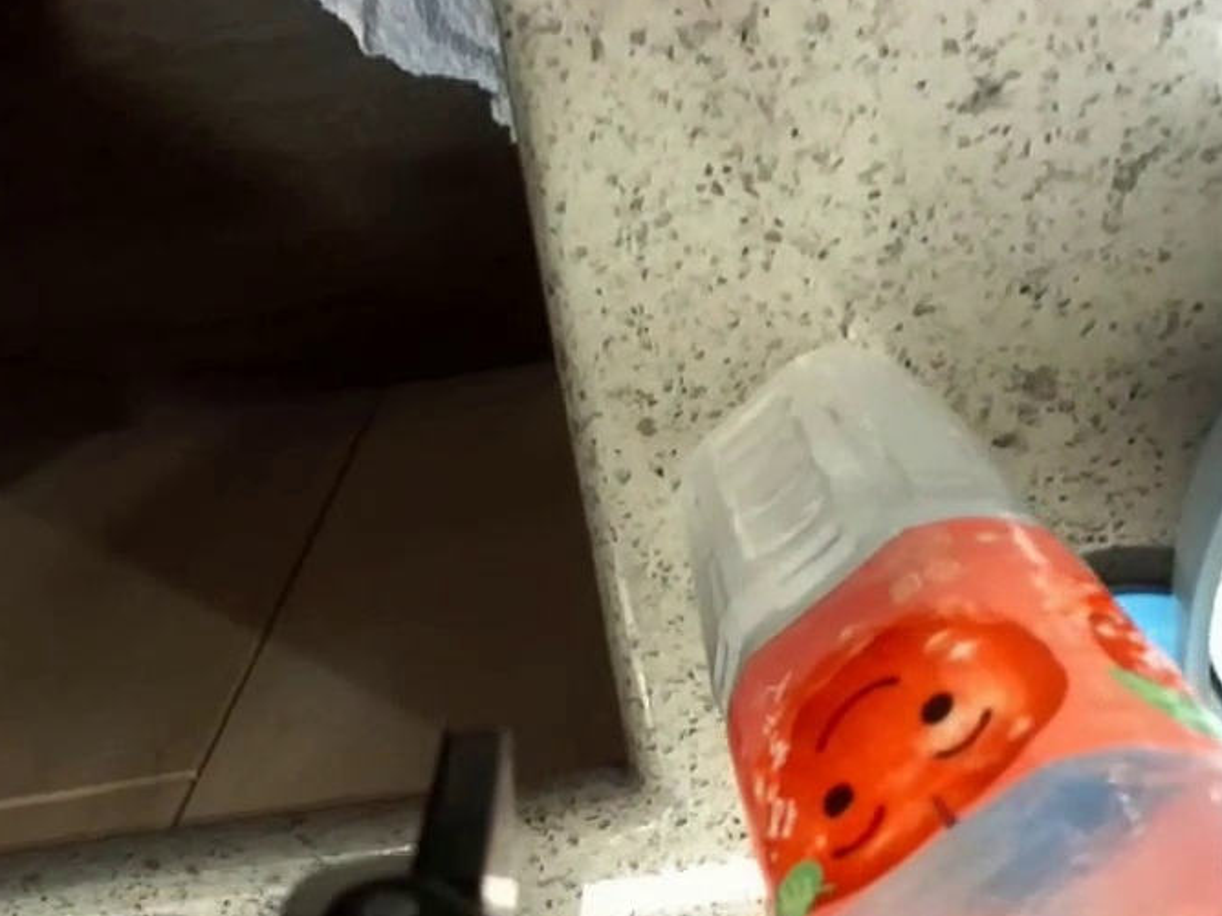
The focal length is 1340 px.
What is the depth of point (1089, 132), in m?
0.364
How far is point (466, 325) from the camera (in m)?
1.197
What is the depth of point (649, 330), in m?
0.381
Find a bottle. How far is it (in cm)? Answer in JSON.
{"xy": [986, 763], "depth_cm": 19.2}
